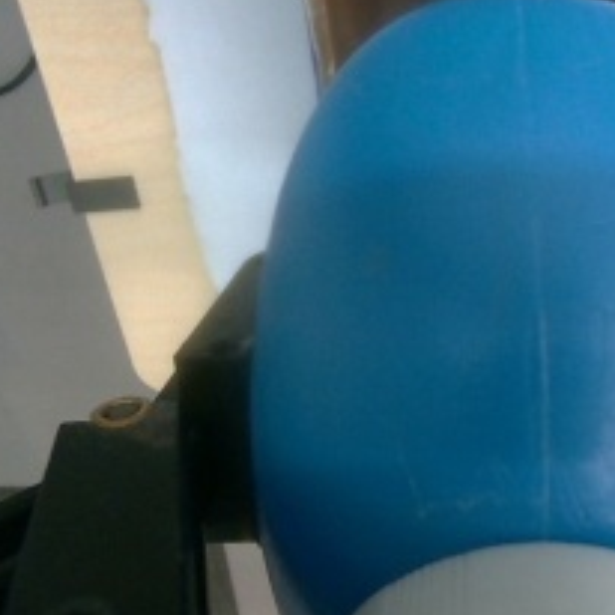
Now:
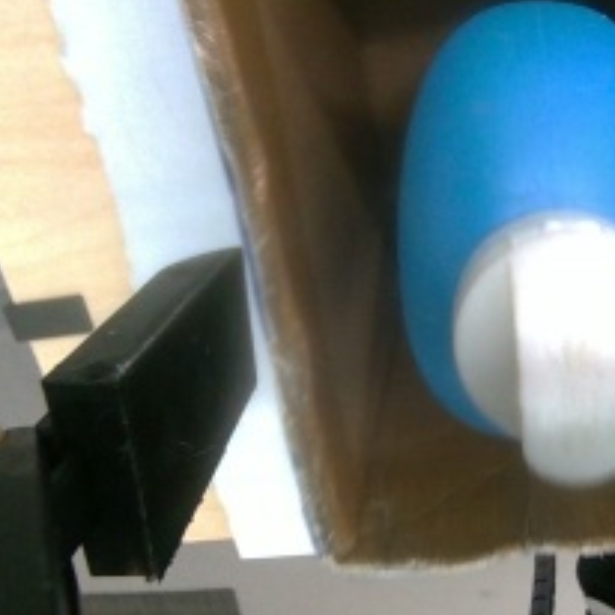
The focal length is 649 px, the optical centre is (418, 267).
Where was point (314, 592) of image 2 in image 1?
hidden
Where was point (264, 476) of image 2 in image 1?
hidden
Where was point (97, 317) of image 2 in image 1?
[144, 197]
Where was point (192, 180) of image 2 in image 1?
[234, 86]
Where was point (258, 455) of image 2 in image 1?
hidden
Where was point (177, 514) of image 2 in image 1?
on the gripper
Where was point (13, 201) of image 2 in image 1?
[81, 95]
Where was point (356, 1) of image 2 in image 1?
out of view
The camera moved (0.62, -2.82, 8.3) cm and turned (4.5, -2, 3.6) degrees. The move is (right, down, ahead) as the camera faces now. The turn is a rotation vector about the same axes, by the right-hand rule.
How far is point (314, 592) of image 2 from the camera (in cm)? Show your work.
In image 1: hidden, so can't triangulate
Estimated depth ≈ 120.2 cm
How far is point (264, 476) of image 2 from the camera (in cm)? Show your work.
In image 1: hidden, so can't triangulate
Estimated depth ≈ 33.8 cm
